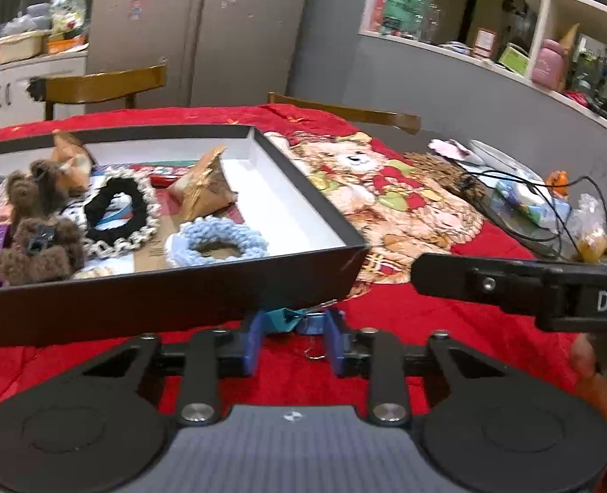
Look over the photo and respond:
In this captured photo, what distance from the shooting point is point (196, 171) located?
228 millimetres

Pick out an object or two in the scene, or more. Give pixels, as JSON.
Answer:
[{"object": "blue binder clip", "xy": [291, 319]}]

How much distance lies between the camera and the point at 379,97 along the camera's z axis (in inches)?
43.38

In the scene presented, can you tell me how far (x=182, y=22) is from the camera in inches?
39.04

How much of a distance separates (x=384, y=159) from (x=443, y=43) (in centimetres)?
97.4

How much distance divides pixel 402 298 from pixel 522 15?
2.391m

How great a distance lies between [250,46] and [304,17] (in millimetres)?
350

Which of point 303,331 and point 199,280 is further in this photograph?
point 303,331

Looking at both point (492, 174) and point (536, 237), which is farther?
point (492, 174)

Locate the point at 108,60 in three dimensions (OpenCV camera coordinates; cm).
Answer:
(-73.5, -70.3, 92.5)

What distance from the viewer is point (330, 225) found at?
0.222 meters

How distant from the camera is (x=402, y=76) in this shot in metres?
0.999

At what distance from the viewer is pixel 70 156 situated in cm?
21.2

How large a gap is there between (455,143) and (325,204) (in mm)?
584

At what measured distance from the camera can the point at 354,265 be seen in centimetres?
18.7

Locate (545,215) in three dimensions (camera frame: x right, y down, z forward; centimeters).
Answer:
(42.6, -5.1, 45.6)

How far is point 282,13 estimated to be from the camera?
1.177 meters

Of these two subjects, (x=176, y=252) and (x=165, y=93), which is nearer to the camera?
(x=176, y=252)
